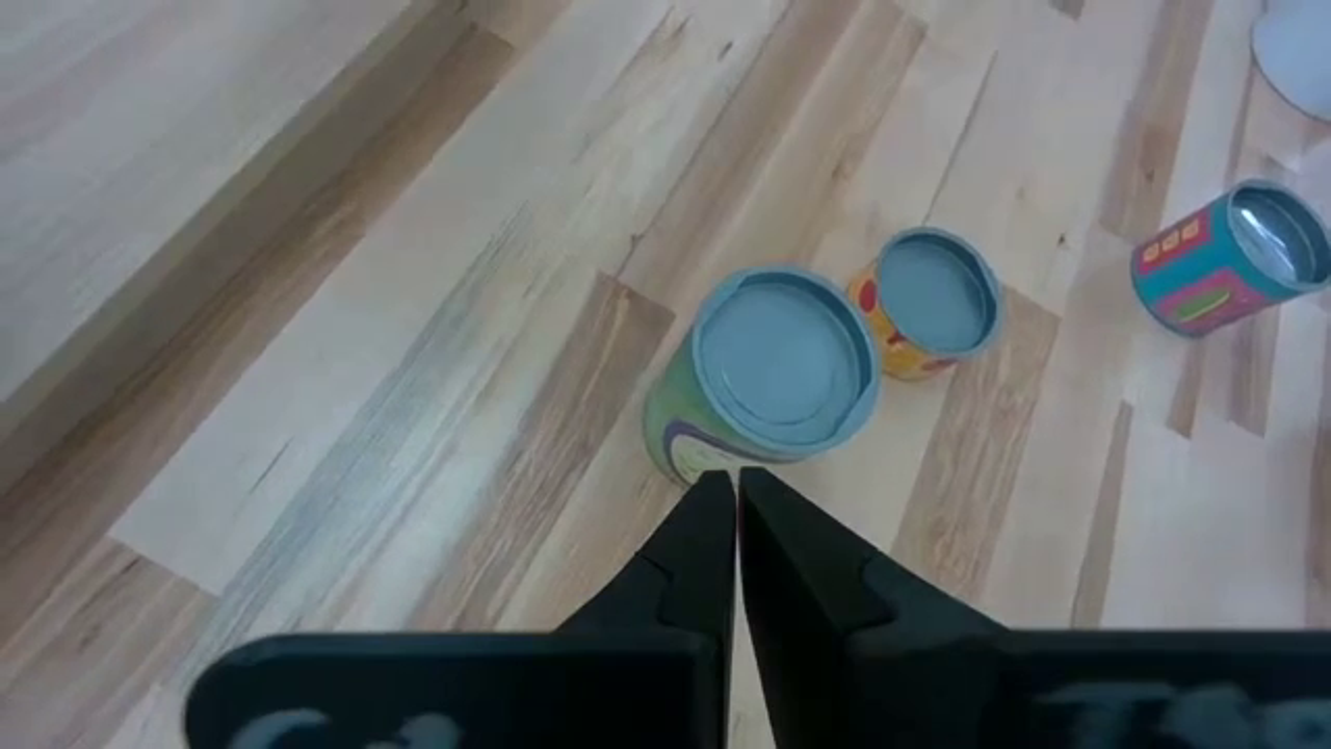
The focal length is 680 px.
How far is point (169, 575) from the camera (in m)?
0.231
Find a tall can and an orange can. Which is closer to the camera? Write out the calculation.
Tall can: pixel (764, 392), depth ~ 21.9 cm
Orange can: pixel (926, 292), depth ~ 31.0 cm
Compare the depths: 21.9 < 31.0
Closer to the camera: tall can
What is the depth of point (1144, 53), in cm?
45.2
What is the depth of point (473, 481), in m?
0.264
